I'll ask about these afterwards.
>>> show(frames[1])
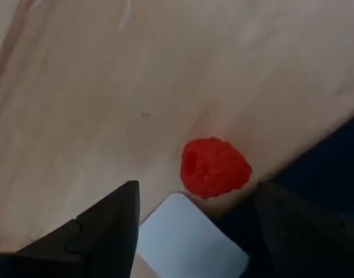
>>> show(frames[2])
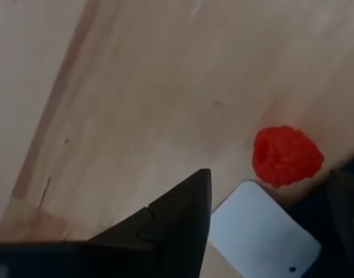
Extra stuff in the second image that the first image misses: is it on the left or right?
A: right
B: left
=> B
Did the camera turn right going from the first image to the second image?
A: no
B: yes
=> A
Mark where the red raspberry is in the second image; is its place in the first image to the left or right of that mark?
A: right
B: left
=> B
